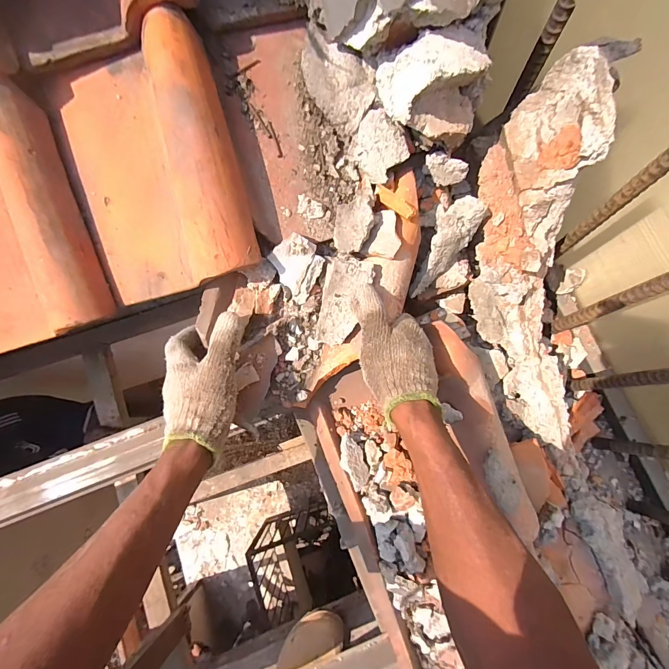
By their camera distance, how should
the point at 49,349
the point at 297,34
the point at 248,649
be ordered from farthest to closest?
the point at 49,349 → the point at 248,649 → the point at 297,34

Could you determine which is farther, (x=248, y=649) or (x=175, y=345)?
(x=248, y=649)

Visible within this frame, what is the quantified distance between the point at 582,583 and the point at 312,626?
480mm

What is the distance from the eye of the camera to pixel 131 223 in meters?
0.382

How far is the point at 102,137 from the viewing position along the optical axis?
36.9 centimetres

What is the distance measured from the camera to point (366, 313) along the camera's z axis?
1.182 ft

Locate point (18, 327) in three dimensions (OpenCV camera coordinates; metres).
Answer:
(-0.343, -0.007, 0.390)

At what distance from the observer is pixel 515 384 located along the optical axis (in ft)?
1.658

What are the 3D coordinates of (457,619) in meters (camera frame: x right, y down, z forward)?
(0.096, 0.222, 0.280)

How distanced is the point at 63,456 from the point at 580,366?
0.815m

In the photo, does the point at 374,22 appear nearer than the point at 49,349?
Yes

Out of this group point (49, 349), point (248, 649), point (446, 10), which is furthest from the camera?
point (49, 349)

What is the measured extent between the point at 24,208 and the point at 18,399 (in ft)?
4.277

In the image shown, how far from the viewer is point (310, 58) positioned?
14.70 inches

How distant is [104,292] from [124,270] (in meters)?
0.031

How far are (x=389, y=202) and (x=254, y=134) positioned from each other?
164mm

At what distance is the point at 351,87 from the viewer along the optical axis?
370 mm

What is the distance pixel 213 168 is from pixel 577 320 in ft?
1.740

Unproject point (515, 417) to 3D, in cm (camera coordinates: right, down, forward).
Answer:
(25.5, 11.7, 50.5)

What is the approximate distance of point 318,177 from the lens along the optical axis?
1.321 feet

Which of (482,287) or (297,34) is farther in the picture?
(482,287)

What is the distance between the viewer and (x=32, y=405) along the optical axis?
1316 mm

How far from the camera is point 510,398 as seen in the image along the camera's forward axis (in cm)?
50.8
